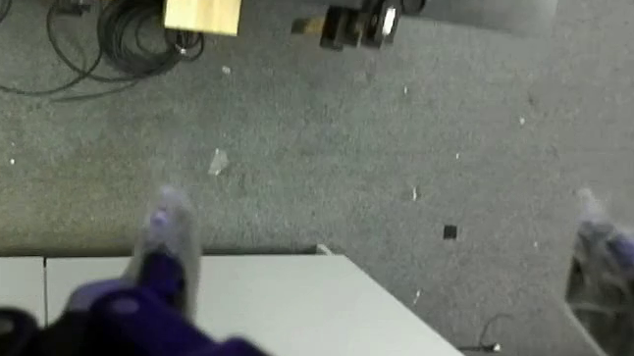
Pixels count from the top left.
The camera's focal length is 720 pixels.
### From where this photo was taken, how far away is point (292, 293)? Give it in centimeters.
138.0 centimeters

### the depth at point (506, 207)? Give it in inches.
69.7 inches

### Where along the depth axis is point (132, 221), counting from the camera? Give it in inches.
54.9 inches

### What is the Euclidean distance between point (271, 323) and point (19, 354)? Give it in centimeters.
116.3 centimeters

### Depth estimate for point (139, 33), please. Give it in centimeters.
134.4 centimeters

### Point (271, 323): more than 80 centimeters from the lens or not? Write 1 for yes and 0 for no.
1

